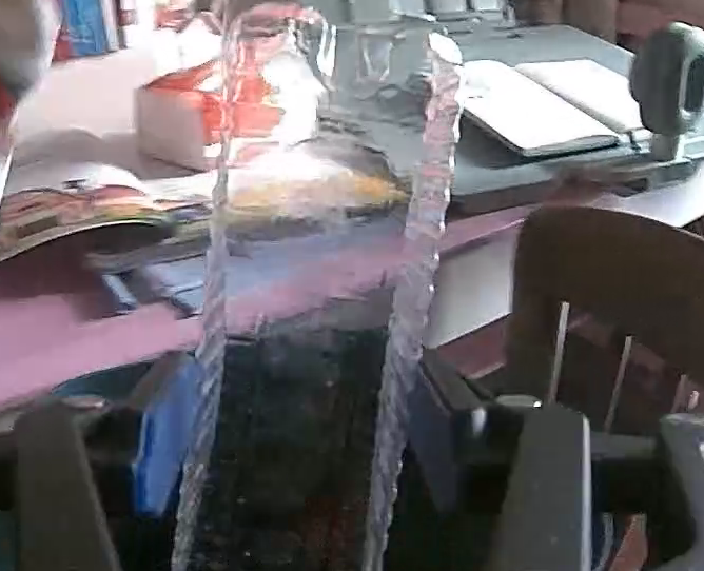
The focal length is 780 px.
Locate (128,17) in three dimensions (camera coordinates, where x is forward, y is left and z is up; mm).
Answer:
(690, 214, 253)

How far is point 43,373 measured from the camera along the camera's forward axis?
1.273ft

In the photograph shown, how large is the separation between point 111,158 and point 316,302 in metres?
0.541

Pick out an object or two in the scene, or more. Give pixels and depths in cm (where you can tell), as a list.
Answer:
- clear plastic container [321,270]
- pink table [69,322]: 42.6 cm

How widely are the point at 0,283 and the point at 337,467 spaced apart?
15.59 inches

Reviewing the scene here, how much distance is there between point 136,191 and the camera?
51.0cm

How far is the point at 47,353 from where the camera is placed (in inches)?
15.84

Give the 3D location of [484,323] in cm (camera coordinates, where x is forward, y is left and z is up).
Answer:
(61.3, -10.5, -3.2)

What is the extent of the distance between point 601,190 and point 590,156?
0.036 m

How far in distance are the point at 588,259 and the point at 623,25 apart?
0.830 meters

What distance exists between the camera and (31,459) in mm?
80

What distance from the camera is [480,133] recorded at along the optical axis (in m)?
0.658

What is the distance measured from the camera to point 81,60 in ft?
2.227

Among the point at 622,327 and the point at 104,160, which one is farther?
the point at 104,160

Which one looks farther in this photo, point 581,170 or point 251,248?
point 581,170

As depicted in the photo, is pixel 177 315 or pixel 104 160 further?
pixel 104 160

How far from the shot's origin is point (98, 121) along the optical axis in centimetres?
70.6

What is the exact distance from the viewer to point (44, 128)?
67.6cm
